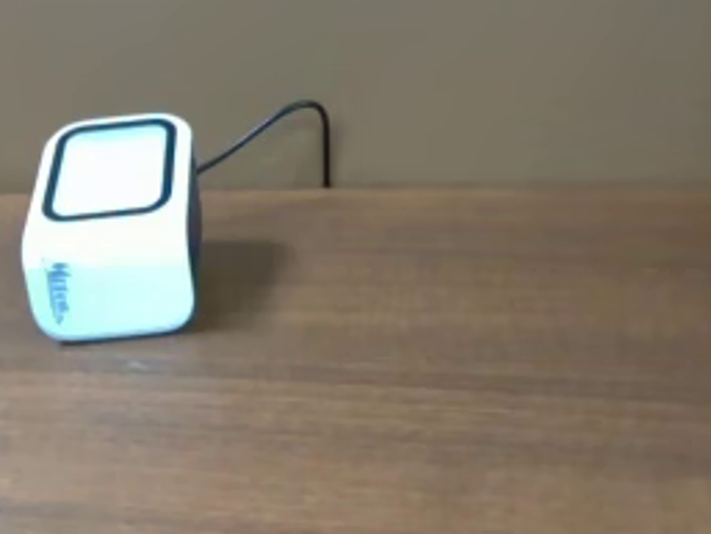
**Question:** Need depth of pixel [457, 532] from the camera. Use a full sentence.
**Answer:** Looking through the camera, pixel [457, 532] is about 0.346 meters away.

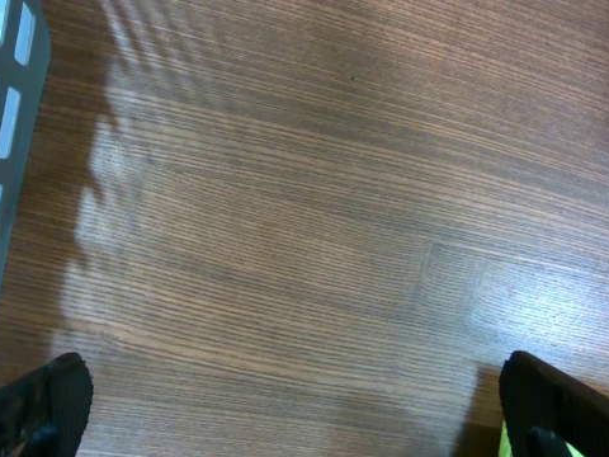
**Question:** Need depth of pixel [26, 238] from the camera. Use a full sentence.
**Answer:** Looking through the camera, pixel [26, 238] is about 0.206 meters away.

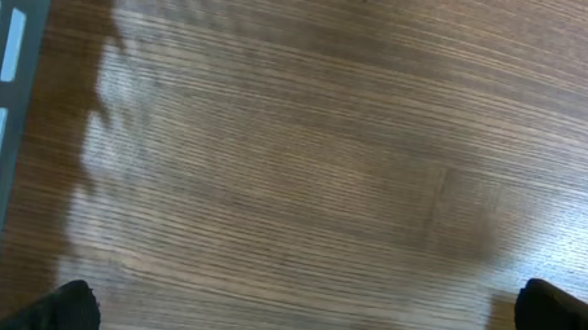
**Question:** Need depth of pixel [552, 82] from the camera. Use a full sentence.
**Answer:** Looking through the camera, pixel [552, 82] is about 0.243 meters away.

